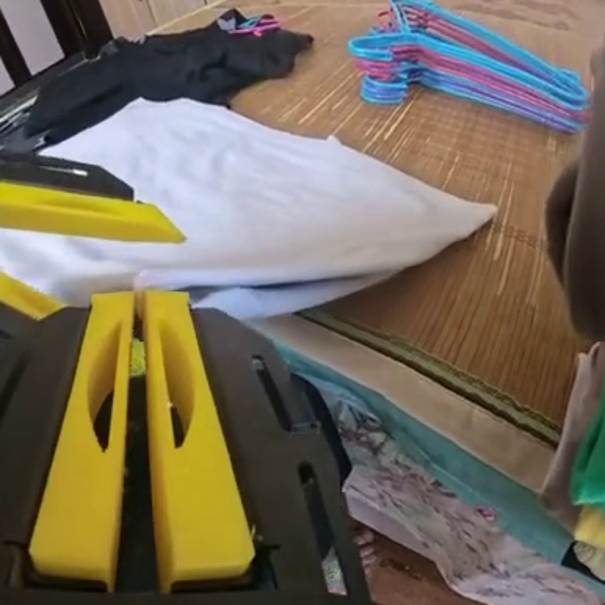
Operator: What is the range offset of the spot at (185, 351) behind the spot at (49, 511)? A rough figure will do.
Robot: 4 cm
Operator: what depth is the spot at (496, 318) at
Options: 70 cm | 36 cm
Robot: 36 cm
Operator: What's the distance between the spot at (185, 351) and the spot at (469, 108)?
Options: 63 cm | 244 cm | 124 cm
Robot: 63 cm
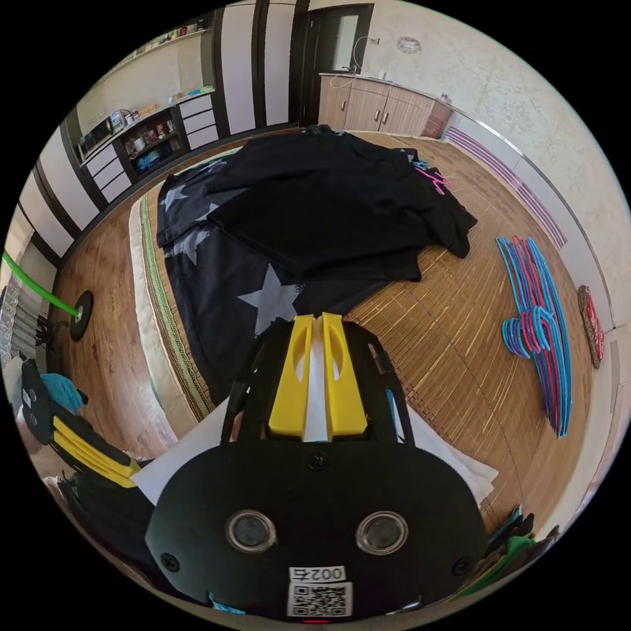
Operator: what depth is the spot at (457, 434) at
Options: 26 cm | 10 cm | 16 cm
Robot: 16 cm
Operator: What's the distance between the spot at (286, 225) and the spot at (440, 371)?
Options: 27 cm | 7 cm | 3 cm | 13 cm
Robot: 27 cm
